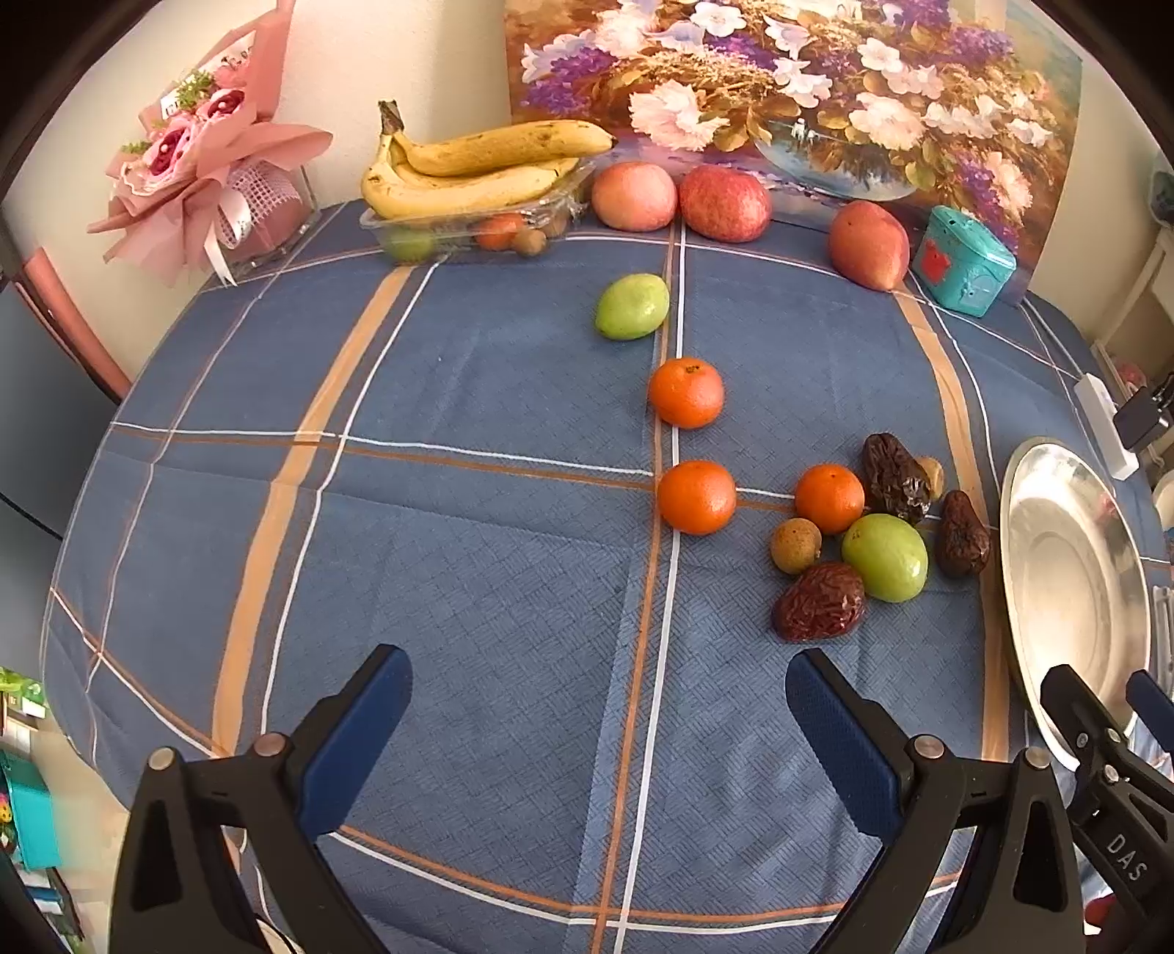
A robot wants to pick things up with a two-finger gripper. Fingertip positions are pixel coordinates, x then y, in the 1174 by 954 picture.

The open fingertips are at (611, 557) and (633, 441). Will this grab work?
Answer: No

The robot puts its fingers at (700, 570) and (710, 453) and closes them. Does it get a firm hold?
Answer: Yes

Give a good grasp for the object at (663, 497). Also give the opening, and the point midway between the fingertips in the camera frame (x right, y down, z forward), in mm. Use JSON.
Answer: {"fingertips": [[636, 486], [748, 528]], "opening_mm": 59, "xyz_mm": [48, -4, 214]}

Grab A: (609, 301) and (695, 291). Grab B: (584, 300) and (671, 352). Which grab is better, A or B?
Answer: B

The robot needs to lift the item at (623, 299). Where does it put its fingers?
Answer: [[583, 323], [677, 314]]

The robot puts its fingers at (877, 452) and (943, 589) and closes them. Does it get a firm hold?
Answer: No

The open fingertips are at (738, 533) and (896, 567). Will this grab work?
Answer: No

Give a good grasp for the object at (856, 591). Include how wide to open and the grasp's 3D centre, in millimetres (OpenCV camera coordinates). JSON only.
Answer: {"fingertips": [[788, 471], [867, 627]], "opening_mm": 90, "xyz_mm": [116, 15, 200]}

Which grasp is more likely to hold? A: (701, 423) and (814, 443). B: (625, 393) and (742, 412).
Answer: B

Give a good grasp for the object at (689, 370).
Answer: [[628, 393], [739, 417]]

